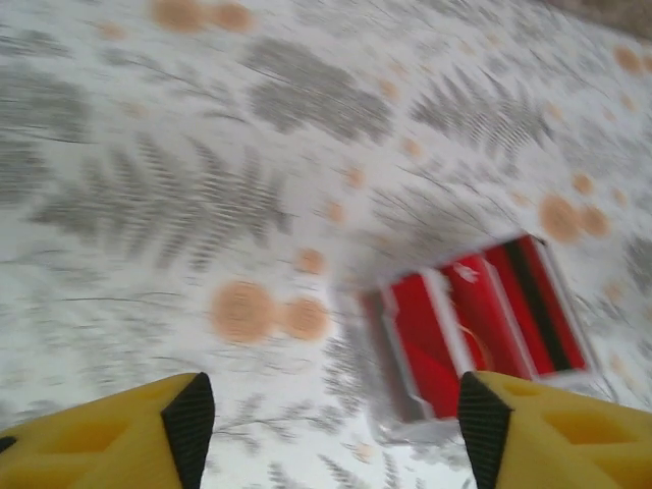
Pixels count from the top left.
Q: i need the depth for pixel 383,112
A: 33.6 cm
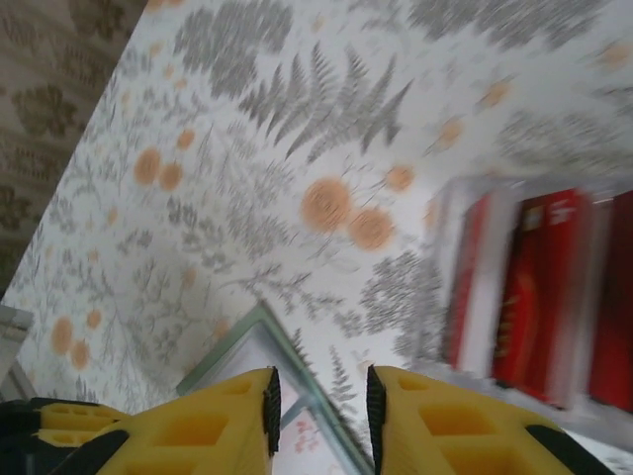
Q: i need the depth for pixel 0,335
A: 18.3 cm
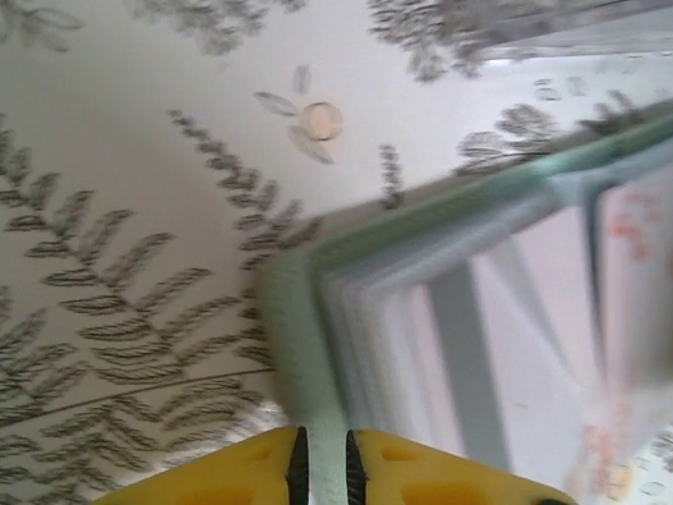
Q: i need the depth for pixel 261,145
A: 9.4 cm
